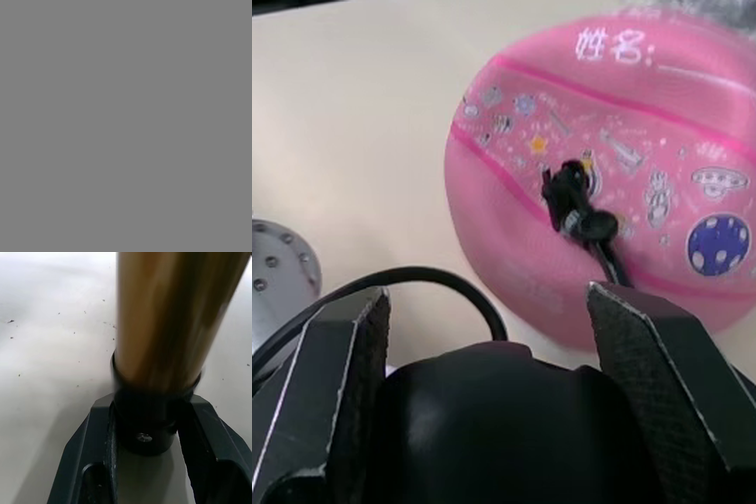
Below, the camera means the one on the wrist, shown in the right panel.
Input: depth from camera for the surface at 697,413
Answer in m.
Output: 0.063 m
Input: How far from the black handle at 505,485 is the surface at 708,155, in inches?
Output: 7.7 in
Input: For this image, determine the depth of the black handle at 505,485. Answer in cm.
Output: 6.7 cm
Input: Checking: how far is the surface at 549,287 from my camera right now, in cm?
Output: 24.8 cm
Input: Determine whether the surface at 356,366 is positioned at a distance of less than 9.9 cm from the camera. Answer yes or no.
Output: yes
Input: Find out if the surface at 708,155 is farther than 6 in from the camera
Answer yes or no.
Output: yes
